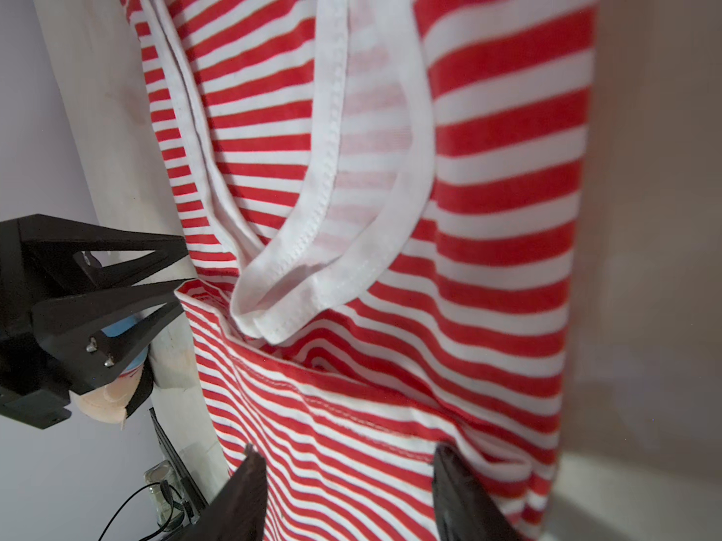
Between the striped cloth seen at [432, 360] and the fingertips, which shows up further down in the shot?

The fingertips.

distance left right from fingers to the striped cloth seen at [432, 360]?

Right: 2.2 centimetres.

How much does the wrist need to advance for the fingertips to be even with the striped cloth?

1.1 centimetres.

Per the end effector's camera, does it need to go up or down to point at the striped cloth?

Up.

